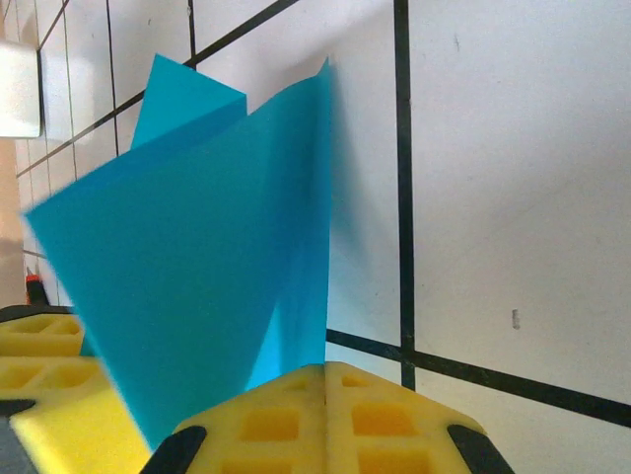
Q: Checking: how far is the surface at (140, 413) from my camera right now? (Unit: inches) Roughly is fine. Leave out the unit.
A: 3
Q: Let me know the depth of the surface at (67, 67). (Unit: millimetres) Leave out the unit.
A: 300
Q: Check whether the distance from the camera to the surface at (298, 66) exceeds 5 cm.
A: Yep
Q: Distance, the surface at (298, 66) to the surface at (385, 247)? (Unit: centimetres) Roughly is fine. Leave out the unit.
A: 6
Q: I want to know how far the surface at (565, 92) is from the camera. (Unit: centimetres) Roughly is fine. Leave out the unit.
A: 7
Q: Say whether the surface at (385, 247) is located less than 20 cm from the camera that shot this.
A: Yep
